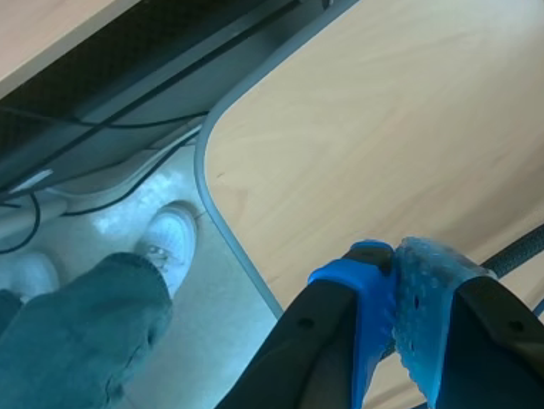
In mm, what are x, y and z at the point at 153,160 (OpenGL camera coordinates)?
(-229, 85, -1145)

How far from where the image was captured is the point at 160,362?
1218 millimetres

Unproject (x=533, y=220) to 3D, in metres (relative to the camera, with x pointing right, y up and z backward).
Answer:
(0.167, -0.010, -0.340)

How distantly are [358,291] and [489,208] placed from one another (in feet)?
0.88

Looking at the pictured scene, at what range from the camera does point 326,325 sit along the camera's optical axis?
91mm

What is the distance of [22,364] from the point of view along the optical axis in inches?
30.09

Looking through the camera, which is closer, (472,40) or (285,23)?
(472,40)

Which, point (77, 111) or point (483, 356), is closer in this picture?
point (483, 356)

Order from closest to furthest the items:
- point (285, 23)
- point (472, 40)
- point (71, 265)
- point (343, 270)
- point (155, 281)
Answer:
point (343, 270), point (472, 40), point (285, 23), point (155, 281), point (71, 265)

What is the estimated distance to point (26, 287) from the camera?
1164mm

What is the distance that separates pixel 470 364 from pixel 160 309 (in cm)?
98.6

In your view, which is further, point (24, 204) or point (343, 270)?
point (24, 204)

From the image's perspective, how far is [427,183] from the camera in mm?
345

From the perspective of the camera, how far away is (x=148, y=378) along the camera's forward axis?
1228mm

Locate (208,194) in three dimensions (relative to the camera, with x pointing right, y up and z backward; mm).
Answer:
(-39, 6, -365)

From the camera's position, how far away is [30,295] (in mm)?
1166

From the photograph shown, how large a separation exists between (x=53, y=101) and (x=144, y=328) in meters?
0.54

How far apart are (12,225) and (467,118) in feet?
2.97

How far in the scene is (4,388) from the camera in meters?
0.73

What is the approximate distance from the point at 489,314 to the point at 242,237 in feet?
0.93

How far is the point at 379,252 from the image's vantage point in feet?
0.40

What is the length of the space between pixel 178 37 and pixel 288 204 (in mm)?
238

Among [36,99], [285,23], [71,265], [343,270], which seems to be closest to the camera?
[343,270]
